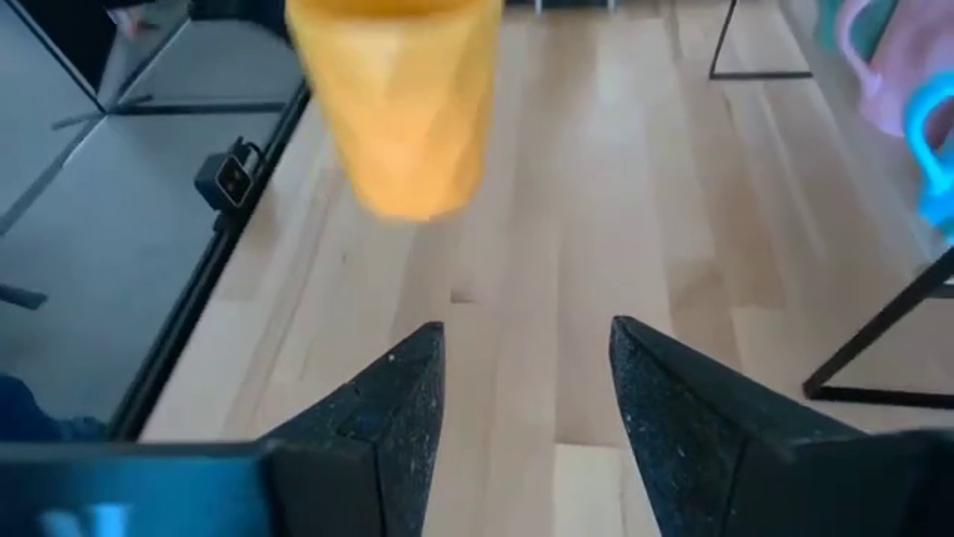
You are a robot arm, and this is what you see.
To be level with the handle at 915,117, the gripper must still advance 12.9 centimetres.
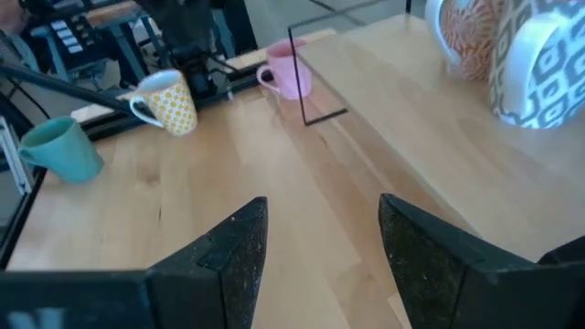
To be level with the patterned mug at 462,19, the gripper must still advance 21.8 centimetres.
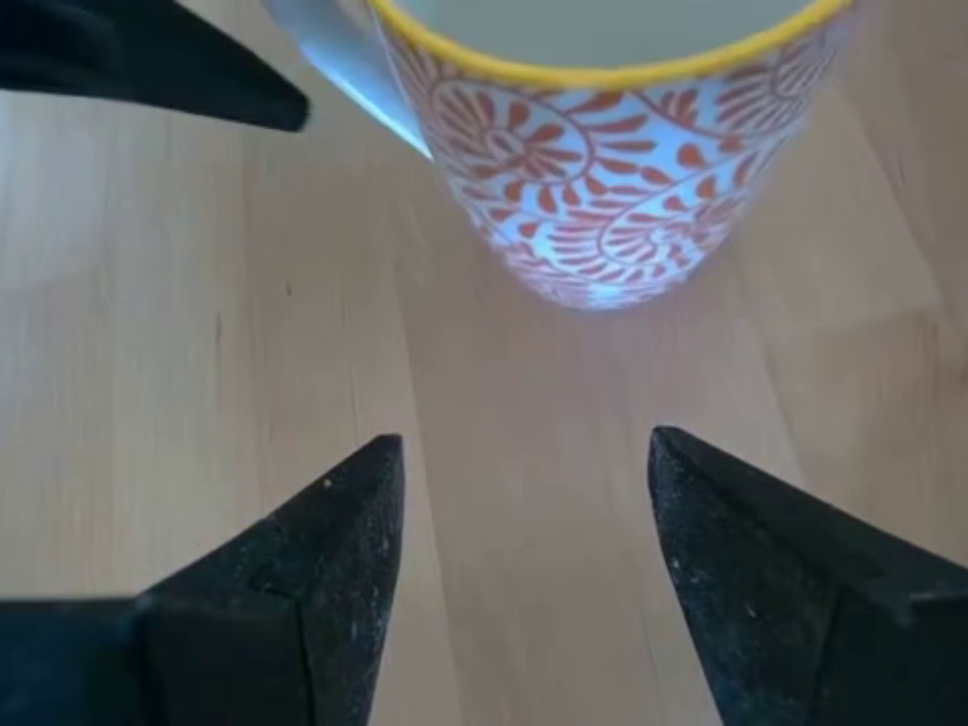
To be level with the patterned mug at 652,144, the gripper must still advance 0.5 centimetres.
